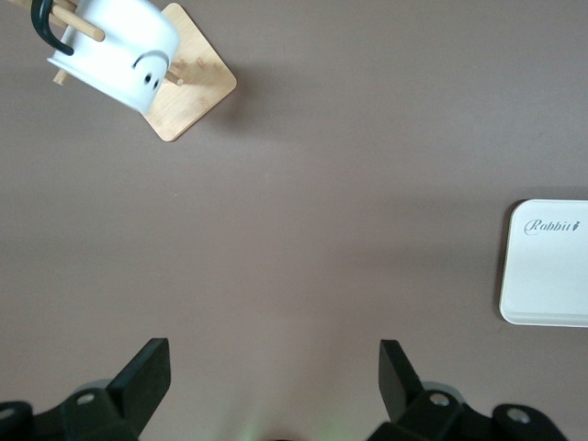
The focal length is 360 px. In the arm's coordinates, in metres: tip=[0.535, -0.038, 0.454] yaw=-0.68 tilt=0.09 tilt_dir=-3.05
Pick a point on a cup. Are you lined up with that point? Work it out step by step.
Cup: pixel (125, 66)
Spot straight below the gripper: (308, 219)
Error right in the image ≈ -0.149 m
Error up in the image ≈ 0.181 m
Image right, in the arm's axes = (cos(yaw), sin(yaw)) = (cos(-0.68), sin(-0.68)) = (0.778, -0.629)
Image up, in the arm's axes = (-sin(yaw), cos(yaw)) = (0.629, 0.778)
Move = error right × image right + error up × image up = -0.149 × (0.778, -0.629) + 0.181 × (0.629, 0.778) = (-0.002, 0.235) m
Goal = tip + move = (0.535, -0.038) + (-0.002, 0.235) = (0.533, 0.197) m
Distance to move = √((-0.002)² + 0.235²) = 0.235 m
Lined up (within 0.02 m)? 0.235 ≥ 0.02, so no
